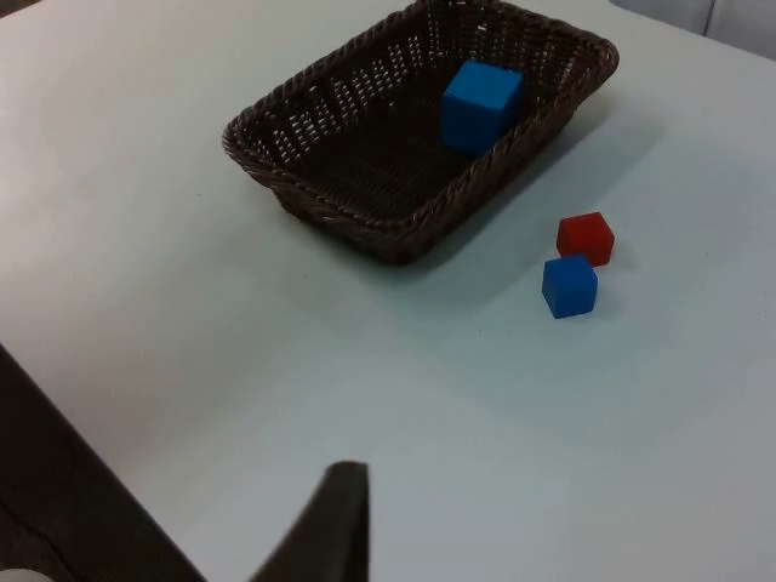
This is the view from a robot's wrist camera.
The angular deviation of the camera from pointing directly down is 44 deg.
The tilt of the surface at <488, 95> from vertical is 87 deg.
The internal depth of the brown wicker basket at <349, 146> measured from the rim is 6.0cm.
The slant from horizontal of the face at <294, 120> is 70 deg.
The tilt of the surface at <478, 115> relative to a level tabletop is 89 deg.
